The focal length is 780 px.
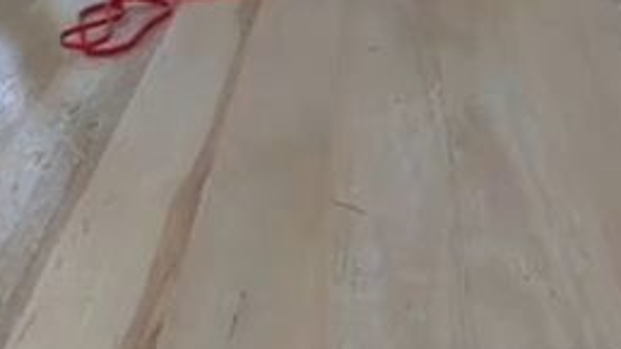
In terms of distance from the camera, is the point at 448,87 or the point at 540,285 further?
the point at 448,87

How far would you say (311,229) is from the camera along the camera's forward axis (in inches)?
10.77

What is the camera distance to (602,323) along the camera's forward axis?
22.2 centimetres

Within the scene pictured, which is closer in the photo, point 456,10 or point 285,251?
point 285,251

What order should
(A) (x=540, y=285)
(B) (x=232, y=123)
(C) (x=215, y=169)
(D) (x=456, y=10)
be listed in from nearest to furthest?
(A) (x=540, y=285)
(C) (x=215, y=169)
(B) (x=232, y=123)
(D) (x=456, y=10)

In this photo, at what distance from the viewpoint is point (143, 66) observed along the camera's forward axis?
1.321 ft

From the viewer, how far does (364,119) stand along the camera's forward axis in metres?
0.337

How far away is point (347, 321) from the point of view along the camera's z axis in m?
0.234

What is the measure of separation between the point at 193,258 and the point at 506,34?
0.688 ft

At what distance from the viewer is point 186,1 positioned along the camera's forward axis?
47.2 centimetres

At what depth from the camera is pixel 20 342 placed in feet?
0.787

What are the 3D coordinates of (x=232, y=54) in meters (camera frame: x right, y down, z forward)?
(-0.038, -0.059, 0.404)

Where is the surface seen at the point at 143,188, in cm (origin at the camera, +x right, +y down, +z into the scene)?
(-6.4, 0.6, 30.7)

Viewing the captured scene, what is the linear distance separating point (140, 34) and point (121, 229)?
0.178 m

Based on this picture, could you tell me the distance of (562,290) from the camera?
0.774 ft

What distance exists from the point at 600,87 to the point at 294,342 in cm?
19.1

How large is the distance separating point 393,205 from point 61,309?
0.118 metres

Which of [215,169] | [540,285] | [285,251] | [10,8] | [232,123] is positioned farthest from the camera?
[10,8]

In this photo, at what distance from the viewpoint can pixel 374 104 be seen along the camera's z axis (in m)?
0.346

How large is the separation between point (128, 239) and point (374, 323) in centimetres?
9.8

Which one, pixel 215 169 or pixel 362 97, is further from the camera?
pixel 362 97

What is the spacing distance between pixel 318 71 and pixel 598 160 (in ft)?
0.462

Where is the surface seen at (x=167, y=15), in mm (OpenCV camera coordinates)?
(-79, -87, 456)
